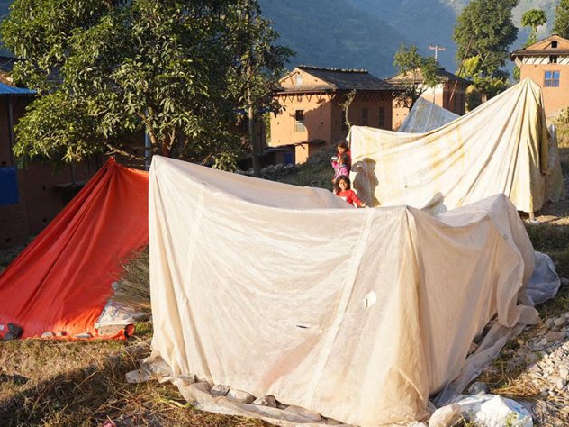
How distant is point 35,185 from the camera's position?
14254mm

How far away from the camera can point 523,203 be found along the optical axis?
30.4ft

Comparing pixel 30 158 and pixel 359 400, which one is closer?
pixel 359 400

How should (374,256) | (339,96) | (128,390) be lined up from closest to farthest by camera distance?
(374,256)
(128,390)
(339,96)

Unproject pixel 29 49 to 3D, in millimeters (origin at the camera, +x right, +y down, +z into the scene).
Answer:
(-3265, -2091, 7562)

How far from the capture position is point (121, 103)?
703 cm

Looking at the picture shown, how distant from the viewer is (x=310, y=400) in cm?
450

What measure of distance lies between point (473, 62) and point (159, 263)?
41.7m

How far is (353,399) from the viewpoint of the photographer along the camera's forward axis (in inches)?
169

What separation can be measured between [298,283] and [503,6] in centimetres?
4883

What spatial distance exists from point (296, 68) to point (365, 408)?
21301 mm

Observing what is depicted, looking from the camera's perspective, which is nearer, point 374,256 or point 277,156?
point 374,256

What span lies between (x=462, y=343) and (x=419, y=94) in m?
24.3

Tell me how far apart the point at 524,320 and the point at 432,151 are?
488cm

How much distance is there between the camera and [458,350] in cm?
473

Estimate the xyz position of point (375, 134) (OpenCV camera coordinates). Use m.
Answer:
(1.58, -1.37, 10.67)

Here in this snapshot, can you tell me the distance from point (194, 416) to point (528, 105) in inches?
274

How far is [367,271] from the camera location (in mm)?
4223

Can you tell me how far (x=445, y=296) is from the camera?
4539 mm

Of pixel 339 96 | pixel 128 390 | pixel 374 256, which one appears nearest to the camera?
pixel 374 256

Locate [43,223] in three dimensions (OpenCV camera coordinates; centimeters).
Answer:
(-590, 25, 1455)

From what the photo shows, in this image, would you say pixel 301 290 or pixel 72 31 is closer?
pixel 301 290

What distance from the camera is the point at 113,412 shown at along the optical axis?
15.7ft
